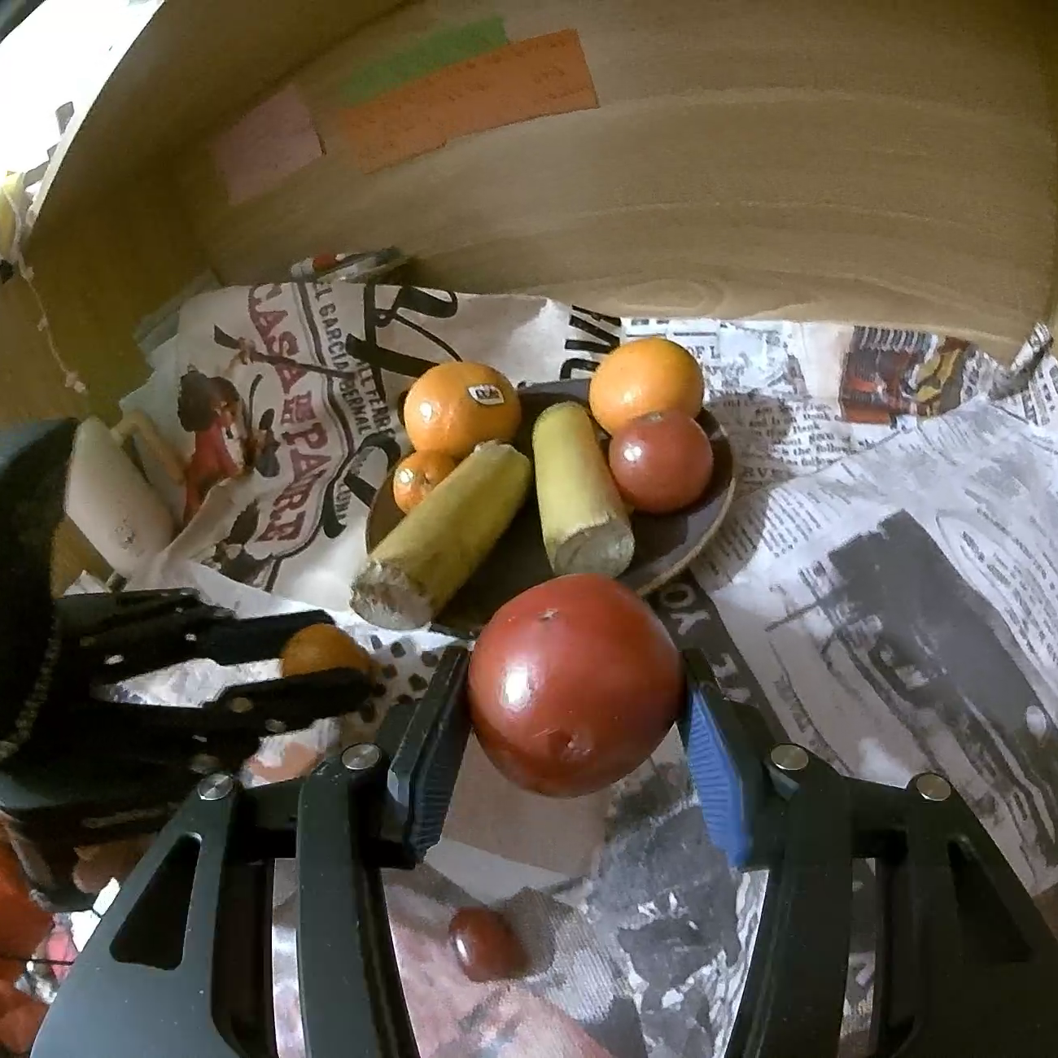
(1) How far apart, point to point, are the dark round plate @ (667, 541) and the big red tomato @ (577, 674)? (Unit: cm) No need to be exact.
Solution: Approximately 13 cm.
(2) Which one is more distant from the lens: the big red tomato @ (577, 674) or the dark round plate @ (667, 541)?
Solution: The dark round plate.
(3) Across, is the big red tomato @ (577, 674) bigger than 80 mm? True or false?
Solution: False.
